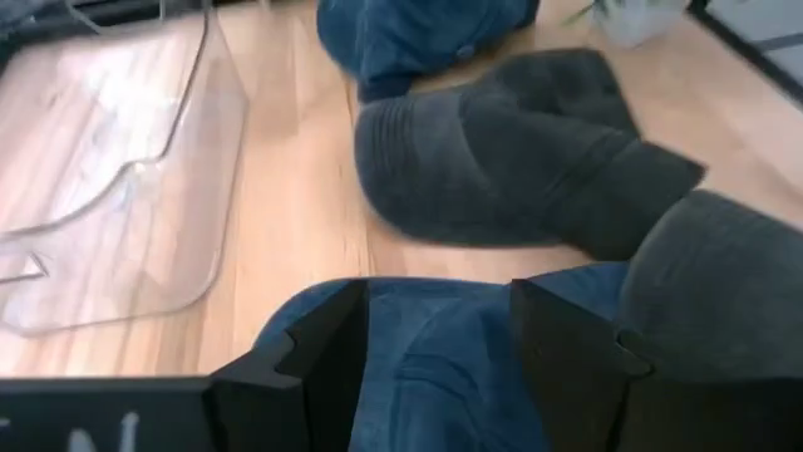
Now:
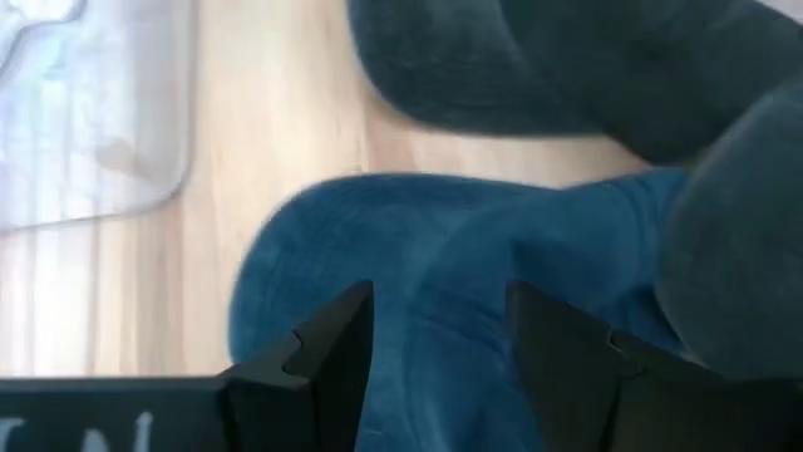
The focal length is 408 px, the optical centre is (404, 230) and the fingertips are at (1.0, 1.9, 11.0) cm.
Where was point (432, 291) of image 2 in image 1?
[416, 357]
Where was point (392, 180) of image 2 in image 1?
[386, 279]
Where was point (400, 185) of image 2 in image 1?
[394, 282]
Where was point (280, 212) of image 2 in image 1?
[289, 302]
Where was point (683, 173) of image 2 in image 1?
[624, 269]
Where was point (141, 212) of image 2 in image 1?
[168, 314]
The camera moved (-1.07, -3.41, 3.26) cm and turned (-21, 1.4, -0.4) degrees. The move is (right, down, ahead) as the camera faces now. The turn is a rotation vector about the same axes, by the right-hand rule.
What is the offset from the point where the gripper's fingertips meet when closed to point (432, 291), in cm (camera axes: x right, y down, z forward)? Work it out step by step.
Match in image 1: (416, 357)
Lens distortion: small
Without the rotation = (416, 357) rotated by (21, -1.4, 0.4) degrees = (405, 204)
Parallax in y = 204 - 291 = -87 px
Pixels from centre = 204 - 230 = -26 px
Depth = (focal length * move down - pixels from centre * move ahead) / parallax = (408 * (-3.41) - (-26) * 3.26) / (-87) = (-1391.28 - (-84.76)) / (-87) = -1306.52 / (-87) = 15.0 cm
Right of the camera = (x - centre x) * depth / focal length = (432 - 404) * 15.0 / 408 = 1.0 cm
Down from the camera = (y - centre y) * depth / focal length = (291 - 230) * 15.0 / 408 = 2.2 cm
From the fingertips = (right, down, depth) - fingertips = (1.0, 2.2, 15.0) - (1.0, 1.9, 11.0) = (0.0, 0.3, 4.0) cm
Between the fingers? no
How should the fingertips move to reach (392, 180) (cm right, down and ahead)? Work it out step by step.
Match in image 1: (386, 279)
Lens distortion: small
Without the rotation = (386, 279) rotated by (21, -1.4, 0.4) degrees = (376, 127)
Parallax in y = 127 - 180 = -53 px
Pixels from centre = 127 - 230 = -103 px
Depth = (focal length * move down - pixels from centre * move ahead) / parallax = (408 * (-3.41) - (-103) * 3.26) / (-53) = (-1391.28 - (-335.78)) / (-53) = -1055.5 / (-53) = 19.9 cm
Right of the camera = (x - centre x) * depth / focal length = (392 - 404) * 19.9 / 408 = -0.6 cm
Down from the camera = (y - centre y) * depth / focal length = (180 - 230) * 19.9 / 408 = -2.4 cm
From the fingertips = (right, down, depth) - fingertips = (-0.6, -2.4, 19.9) - (1.0, 1.9, 11.0) = (-1.6, -4.3, 8.9) cm
Between the fingers? no
